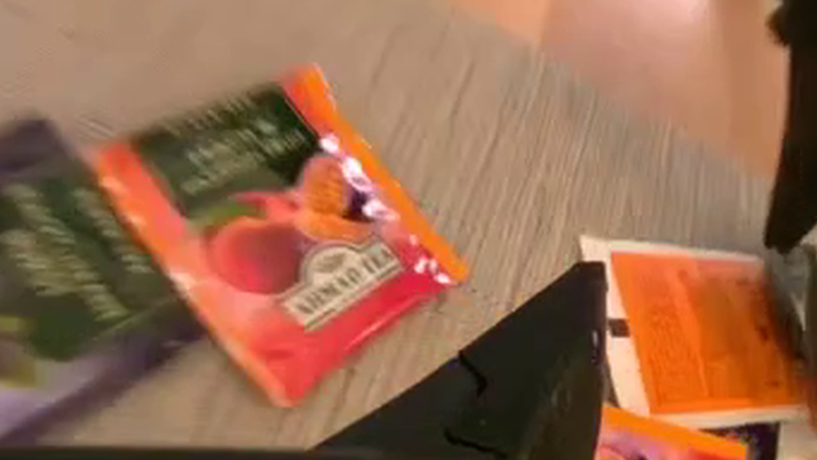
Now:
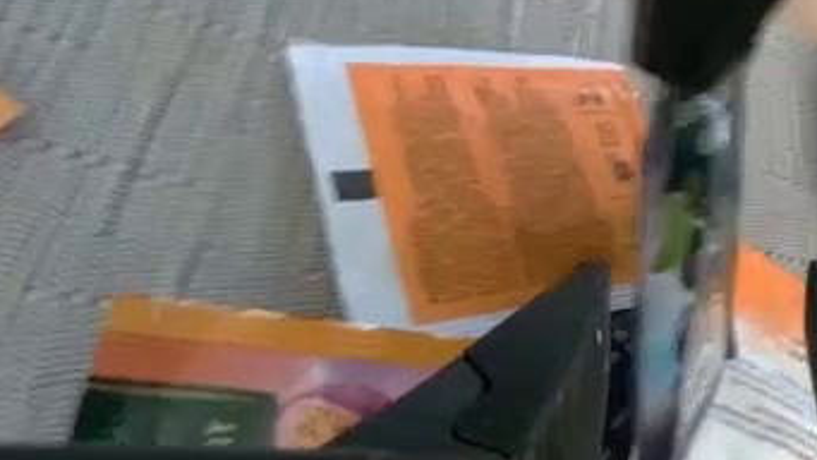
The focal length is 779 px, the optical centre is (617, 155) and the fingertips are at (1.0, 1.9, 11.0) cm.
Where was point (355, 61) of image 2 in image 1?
[614, 250]
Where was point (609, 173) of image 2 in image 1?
[756, 334]
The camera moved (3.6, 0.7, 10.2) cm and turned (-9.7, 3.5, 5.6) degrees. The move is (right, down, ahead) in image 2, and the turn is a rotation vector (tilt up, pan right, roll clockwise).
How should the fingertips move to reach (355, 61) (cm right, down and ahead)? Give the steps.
Match in image 1: (614, 250)
Lens distortion: small
With the camera's turn undone = (614, 250) rotated by (9.7, -3.5, -5.6) degrees = (569, 120)
Parallax in x = 569 − 355 = 214 px
Pixels from centre = 569 − 617 = -48 px
Depth = (focal length × move right − pixels from centre × move ahead) / parallax = (779 × 3.6 − (-48) × 10.2) / 214 = (2804.4 − (-489.6)) / 214 = 3294 / 214 = 15.4 cm
Right of the camera = (x − centre x) × depth / focal length = (355 − 617) × 15.4 / 779 = -5.2 cm
Down from the camera = (y − centre y) × depth / focal length = (61 − 155) × 15.4 / 779 = -1.9 cm
From the fingertips = (right, down, depth) − fingertips = (-5.2, -1.9, 15.4) − (1.0, 1.9, 11.0) = (-6.2, -3.8, 4.4) cm
If I closed now, would that point be between the fingertips? no
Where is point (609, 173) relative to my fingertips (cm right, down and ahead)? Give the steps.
Match in image 1: (756, 334)
Lens distortion: small
With the camera's turn undone = (756, 334) rotated by (9.7, -3.5, -5.6) degrees = (715, 187)
Parallax in x = 715 − 609 = 106 px
Pixels from centre = 715 − 617 = 98 px
Depth = (focal length × move right − pixels from centre × move ahead) / parallax = (779 × 3.6 − 98 × 10.2) / 106 = (2804.4 − 999.6) / 106 = 1804.8 / 106 = 17.0 cm
Right of the camera = (x − centre x) × depth / focal length = (609 − 617) × 17.0 / 779 = -0.2 cm
Down from the camera = (y − centre y) × depth / focal length = (173 − 155) × 17.0 / 779 = 0.4 cm
From the fingertips = (right, down, depth) − fingertips = (-0.2, 0.4, 17.0) − (1.0, 1.9, 11.0) = (-1.2, -1.5, 6.0) cm
If I closed now, would that point be between the fingertips? no
